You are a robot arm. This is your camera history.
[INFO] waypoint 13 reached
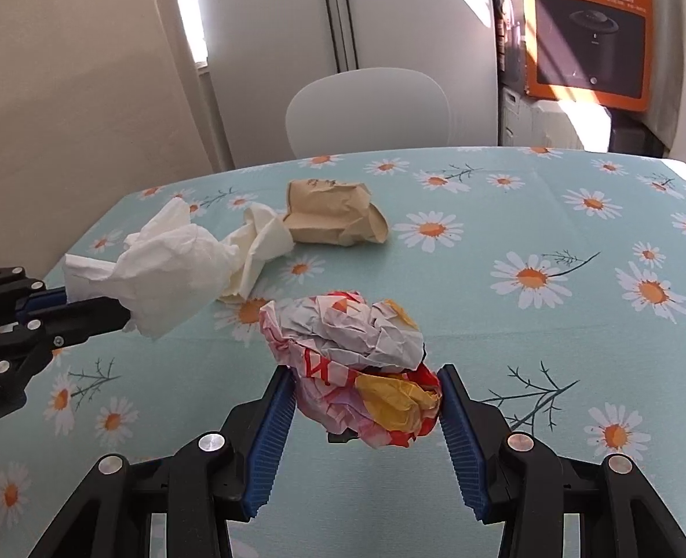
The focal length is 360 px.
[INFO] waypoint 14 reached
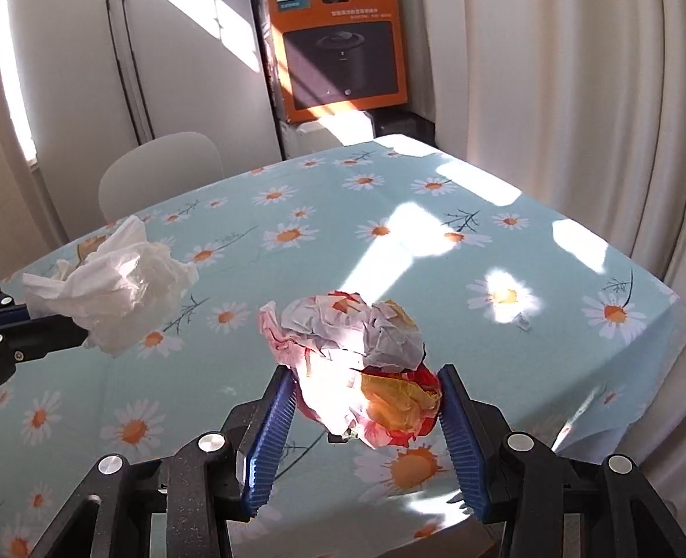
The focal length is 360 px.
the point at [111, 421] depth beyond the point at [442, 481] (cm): 4.3
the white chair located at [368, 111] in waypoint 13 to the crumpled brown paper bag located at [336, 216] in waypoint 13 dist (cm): 61.5
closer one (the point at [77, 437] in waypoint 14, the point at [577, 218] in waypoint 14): point at [77, 437] in waypoint 14
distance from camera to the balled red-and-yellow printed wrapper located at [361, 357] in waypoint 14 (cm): 10.1
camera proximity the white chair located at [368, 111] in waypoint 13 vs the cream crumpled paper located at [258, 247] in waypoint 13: cream crumpled paper
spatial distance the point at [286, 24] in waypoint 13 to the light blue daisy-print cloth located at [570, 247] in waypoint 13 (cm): 113.3
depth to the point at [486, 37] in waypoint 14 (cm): 68.4
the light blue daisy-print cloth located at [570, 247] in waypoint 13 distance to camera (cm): 25.1
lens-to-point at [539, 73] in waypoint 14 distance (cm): 60.2
